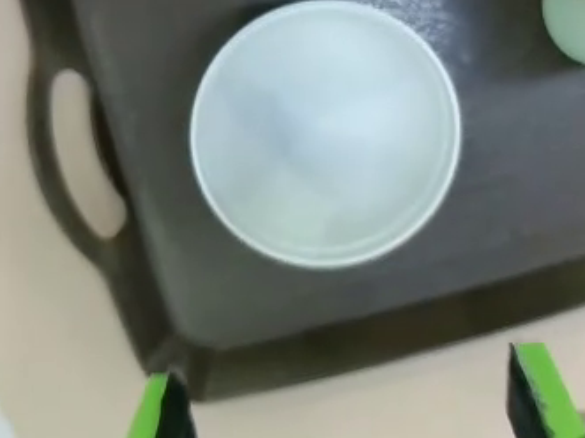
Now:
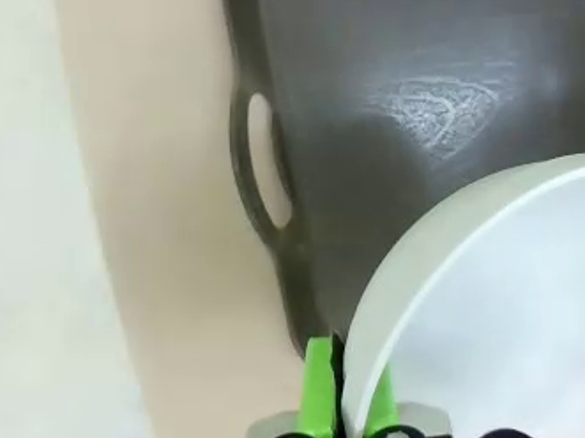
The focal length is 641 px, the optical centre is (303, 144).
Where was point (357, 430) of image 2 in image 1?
on the gripper
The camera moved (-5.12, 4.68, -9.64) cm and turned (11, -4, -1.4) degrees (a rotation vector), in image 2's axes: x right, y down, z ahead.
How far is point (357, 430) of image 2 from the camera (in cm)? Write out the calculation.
Same point in image 1: it moves with the camera, so can't triangulate
Depth by eye ≈ 10.9 cm
